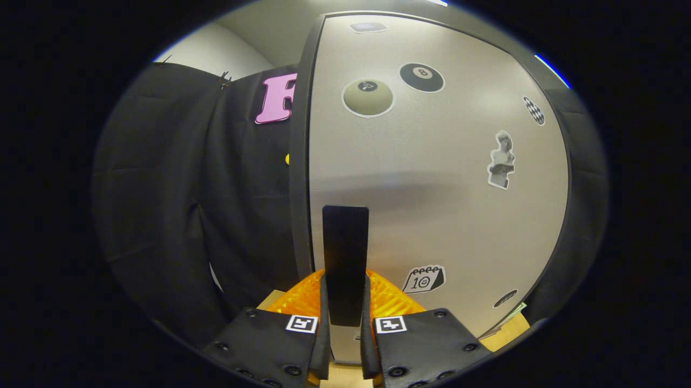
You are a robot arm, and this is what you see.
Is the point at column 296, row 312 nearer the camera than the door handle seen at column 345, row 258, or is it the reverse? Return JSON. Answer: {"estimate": "point at column 296, row 312"}
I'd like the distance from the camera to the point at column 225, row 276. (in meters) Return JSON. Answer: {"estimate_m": 0.605}
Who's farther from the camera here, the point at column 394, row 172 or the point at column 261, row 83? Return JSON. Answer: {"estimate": "point at column 261, row 83"}
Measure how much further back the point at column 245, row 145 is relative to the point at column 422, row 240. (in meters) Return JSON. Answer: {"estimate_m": 0.484}
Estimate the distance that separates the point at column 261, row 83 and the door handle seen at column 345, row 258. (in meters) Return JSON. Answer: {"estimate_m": 0.972}
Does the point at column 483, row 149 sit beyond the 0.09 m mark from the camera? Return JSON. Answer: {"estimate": true}
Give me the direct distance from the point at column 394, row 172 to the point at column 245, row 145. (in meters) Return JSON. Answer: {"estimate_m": 0.722}
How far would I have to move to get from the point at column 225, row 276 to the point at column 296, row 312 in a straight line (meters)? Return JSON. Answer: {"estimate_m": 0.863}
